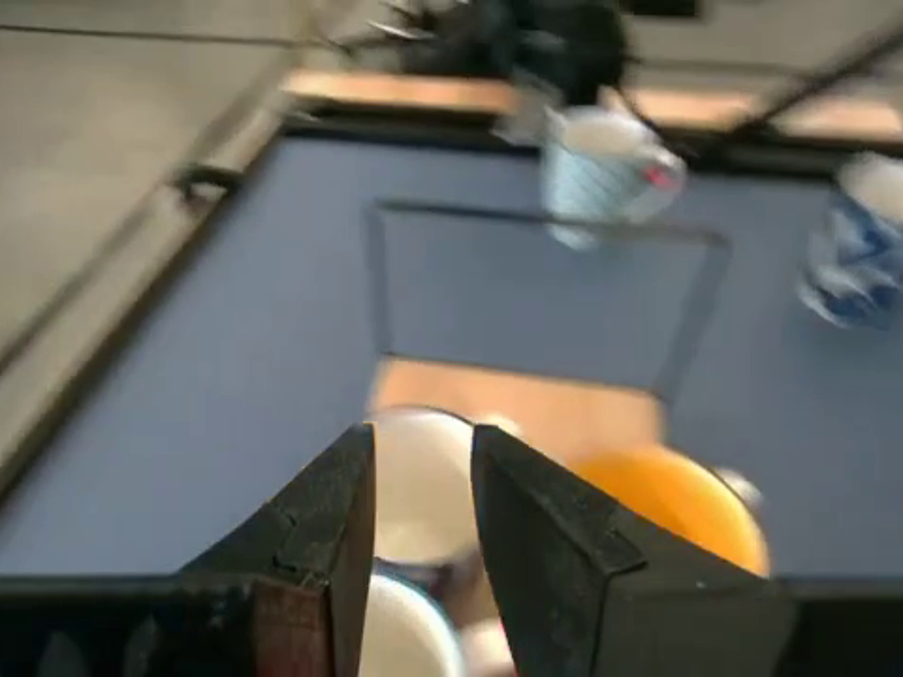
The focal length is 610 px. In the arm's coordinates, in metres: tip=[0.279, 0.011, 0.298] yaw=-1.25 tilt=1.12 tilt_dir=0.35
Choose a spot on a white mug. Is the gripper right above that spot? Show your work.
White mug: pixel (411, 461)
Going straight down, the gripper lands: below the picture
Error right in the picture ≈ 0.000 m
Error up in the picture ≈ 0.104 m
Picture right, in the arm's axes = (cos(yaw), sin(yaw)) = (cos(-1.25), sin(-1.25)) = (0.315, -0.949)
Picture up, in the arm's axes = (-sin(yaw), cos(yaw)) = (0.949, 0.315)
Move = error right × picture right + error up × picture up = 0.000 × (0.315, -0.949) + 0.104 × (0.949, 0.315) = (0.099, 0.033) m
New position = tip + move = (0.279, 0.011) + (0.099, 0.033) = (0.378, 0.044) m
Length of the move = √(0.099² + 0.033²) = 0.104 m
Lined up (within 0.02 m)? 0.104 ≥ 0.02, so no
